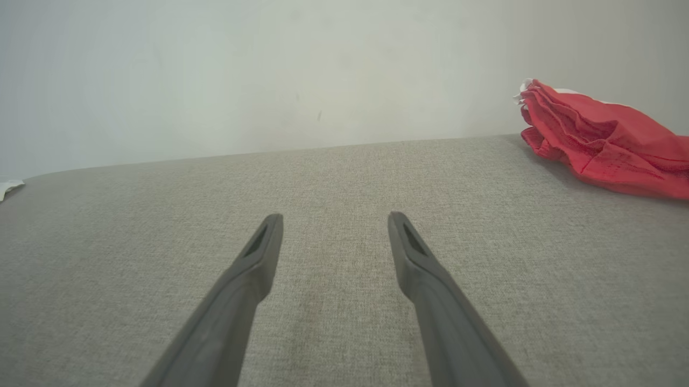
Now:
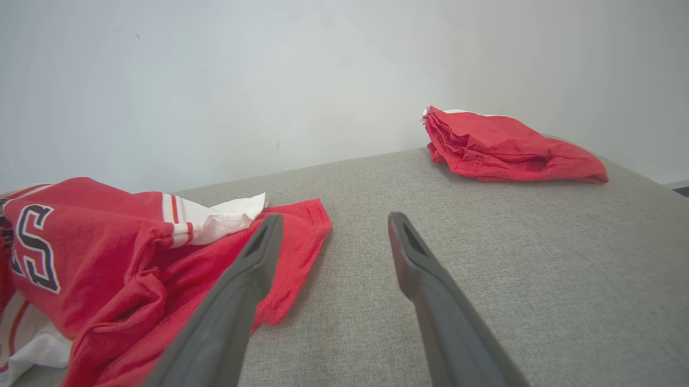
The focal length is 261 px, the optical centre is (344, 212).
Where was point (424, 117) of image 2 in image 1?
[524, 94]
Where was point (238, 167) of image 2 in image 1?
[270, 137]
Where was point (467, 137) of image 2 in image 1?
[612, 126]
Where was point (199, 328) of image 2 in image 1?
on the gripper
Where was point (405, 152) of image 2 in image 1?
[483, 139]
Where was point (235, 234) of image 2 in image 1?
hidden
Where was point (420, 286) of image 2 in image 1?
on the gripper
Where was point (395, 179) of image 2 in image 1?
[483, 173]
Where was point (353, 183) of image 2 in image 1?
[422, 171]
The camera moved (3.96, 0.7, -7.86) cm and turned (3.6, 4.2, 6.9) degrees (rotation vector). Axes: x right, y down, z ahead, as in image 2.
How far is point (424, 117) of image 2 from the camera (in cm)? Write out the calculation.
Match in image 1: (524, 94)
Lens distortion: small
With the camera's turn undone = (524, 94) rotated by (-3.6, -4.2, -6.9) degrees = (480, 100)
Disparity in x = 480 - 424 = 56 px
Pixels from centre = 480 - 344 = 136 px
Depth = (focal length × move right - pixels from centre × move ahead) / disparity = (261 × 3.96 - 136 × (-7.86)) / 56 = (1033.56 - (-1068.96)) / 56 = 2102.52 / 56 = 37.5 cm
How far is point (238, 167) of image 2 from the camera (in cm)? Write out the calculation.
Match in image 1: (270, 137)
Lens distortion: small
With the camera's turn undone = (270, 137) rotated by (-3.6, -4.2, -6.9) degrees = (243, 163)
Disparity in x = 243 - 238 = 5 px, too small to triangulate
Depth ≈ 57.4 cm
